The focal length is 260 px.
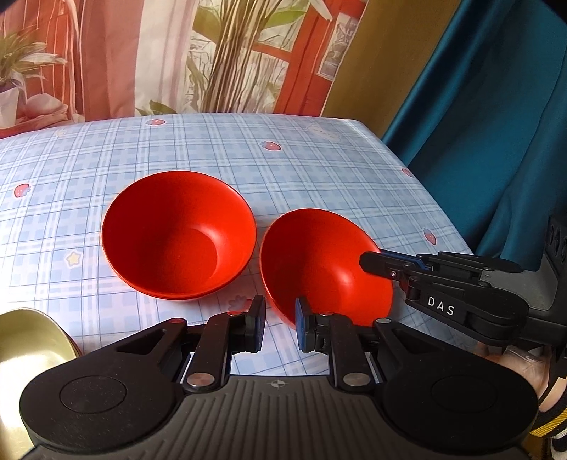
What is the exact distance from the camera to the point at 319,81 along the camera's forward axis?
48.3cm

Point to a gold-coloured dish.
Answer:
[24, 340]

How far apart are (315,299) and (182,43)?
0.47 meters

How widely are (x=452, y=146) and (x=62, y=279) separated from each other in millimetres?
630

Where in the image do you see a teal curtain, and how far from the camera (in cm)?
(478, 123), 35.2 cm

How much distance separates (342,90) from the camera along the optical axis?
0.52 m

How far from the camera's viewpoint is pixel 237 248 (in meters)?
0.23

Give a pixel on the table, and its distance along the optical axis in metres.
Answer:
(319, 166), 0.387 metres

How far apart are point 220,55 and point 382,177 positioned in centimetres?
37.0

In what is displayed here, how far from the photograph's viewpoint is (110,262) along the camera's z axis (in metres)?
0.15

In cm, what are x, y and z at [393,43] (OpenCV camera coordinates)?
(26.8, -45.7, 45.1)

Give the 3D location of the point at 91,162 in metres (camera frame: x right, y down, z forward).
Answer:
(-0.239, -0.097, 0.268)

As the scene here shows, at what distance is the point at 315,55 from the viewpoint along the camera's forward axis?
436 millimetres

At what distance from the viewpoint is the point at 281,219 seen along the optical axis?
21.7cm

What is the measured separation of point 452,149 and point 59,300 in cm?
63.3

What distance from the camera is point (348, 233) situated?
0.775 ft

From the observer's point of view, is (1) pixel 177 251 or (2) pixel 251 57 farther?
(2) pixel 251 57

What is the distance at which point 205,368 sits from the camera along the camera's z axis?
0.06 m

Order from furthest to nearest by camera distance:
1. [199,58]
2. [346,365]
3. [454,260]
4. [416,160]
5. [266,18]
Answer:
[416,160], [199,58], [266,18], [454,260], [346,365]

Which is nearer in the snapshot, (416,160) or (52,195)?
(52,195)
